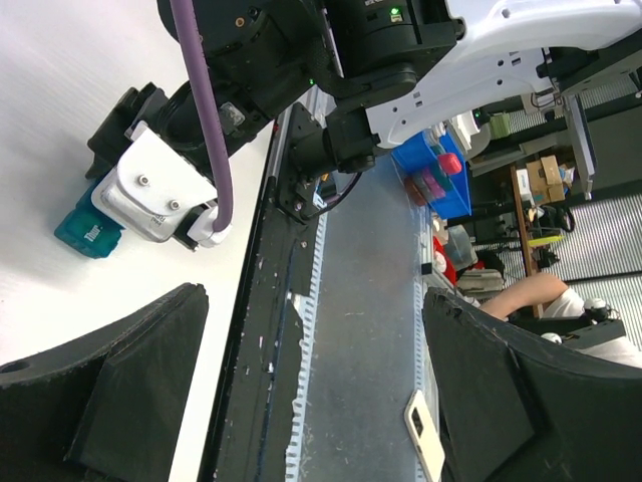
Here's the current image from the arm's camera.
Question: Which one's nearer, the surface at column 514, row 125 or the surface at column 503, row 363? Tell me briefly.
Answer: The surface at column 503, row 363.

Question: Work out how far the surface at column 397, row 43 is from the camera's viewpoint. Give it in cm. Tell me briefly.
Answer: Roughly 23.1 centimetres.

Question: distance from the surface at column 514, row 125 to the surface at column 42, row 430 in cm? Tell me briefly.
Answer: roughly 470.9 centimetres

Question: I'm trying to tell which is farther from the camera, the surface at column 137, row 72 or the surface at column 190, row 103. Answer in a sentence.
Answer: It would be the surface at column 137, row 72.

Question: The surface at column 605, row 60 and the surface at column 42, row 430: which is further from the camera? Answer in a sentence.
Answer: The surface at column 605, row 60 is further.

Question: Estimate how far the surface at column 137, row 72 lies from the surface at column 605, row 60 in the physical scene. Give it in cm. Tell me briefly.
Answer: approx 43.5 centimetres

